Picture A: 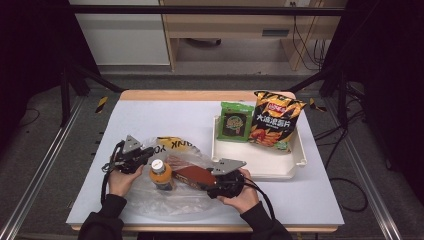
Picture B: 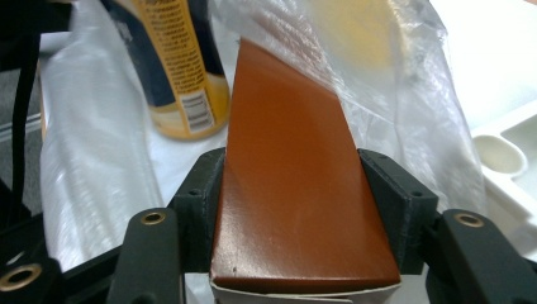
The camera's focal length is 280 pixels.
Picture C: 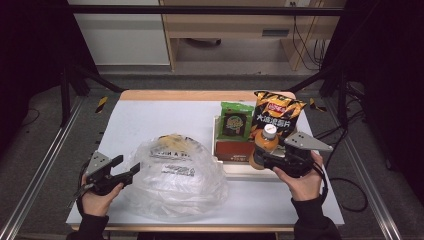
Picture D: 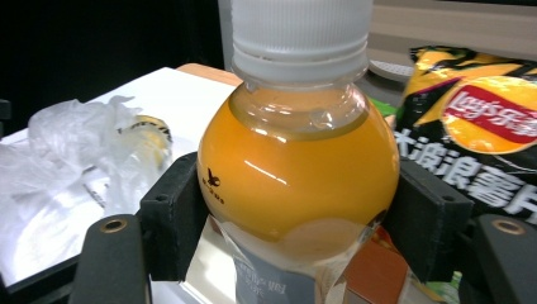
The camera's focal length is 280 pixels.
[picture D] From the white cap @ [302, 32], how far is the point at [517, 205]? approx. 20.4cm
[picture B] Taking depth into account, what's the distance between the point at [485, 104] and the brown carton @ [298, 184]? approx. 21.0cm
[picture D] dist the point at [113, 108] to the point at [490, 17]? approx. 137.2cm
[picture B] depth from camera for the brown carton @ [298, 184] approx. 8.4cm
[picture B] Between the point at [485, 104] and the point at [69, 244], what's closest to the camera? the point at [69, 244]
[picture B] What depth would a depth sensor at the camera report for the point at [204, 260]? approx. 7.2cm
